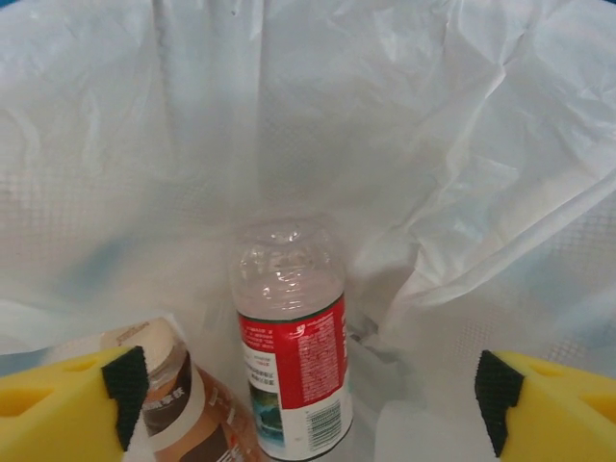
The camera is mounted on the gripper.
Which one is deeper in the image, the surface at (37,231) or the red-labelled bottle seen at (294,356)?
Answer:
red-labelled bottle seen at (294,356)
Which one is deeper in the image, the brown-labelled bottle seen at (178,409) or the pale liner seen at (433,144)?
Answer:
brown-labelled bottle
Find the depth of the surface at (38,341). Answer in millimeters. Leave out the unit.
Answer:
117
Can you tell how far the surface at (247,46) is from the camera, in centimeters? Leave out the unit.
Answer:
11.3
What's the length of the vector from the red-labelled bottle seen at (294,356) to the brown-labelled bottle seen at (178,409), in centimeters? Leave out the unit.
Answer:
6.7
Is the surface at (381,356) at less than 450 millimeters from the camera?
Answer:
Yes.
